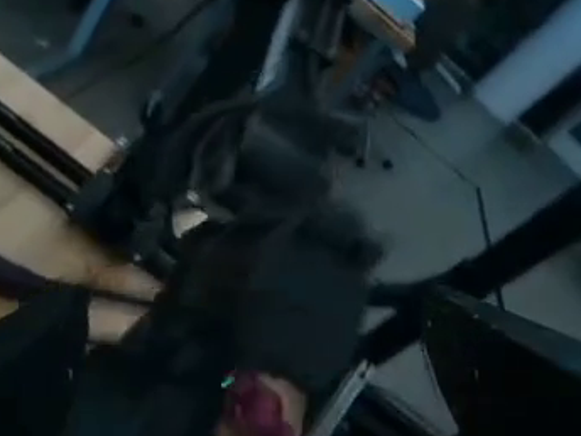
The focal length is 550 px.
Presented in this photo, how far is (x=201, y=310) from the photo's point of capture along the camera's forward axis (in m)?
0.28

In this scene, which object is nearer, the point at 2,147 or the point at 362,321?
the point at 362,321

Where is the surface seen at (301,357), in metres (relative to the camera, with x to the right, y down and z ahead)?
(0.004, 0.060, 0.237)

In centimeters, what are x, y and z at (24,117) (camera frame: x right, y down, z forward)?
(-38.3, -14.5, 74.2)

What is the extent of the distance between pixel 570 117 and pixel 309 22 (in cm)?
603.5

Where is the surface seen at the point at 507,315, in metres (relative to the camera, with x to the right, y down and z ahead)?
(0.035, 0.016, 0.096)

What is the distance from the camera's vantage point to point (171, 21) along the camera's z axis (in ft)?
10.89

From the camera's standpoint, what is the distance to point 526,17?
534.0 cm

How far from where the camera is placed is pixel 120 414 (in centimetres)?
22.9

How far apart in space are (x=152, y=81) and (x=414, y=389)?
1931mm

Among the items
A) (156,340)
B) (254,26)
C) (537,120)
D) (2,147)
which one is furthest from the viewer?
(537,120)

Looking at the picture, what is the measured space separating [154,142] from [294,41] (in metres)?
0.28

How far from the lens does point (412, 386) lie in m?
2.54

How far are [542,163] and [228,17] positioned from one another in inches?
231.97

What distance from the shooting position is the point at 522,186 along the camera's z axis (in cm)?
531.8

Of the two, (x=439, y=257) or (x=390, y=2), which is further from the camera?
(x=439, y=257)

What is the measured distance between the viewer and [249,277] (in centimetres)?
23.4

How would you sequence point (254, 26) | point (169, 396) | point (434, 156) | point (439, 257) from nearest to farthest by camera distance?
point (169, 396)
point (254, 26)
point (439, 257)
point (434, 156)

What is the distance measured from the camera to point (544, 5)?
526.7 centimetres

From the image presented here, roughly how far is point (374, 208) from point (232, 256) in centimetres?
309.3

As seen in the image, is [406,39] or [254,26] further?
[406,39]

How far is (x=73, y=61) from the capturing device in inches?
94.00

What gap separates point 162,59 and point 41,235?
251.1 cm
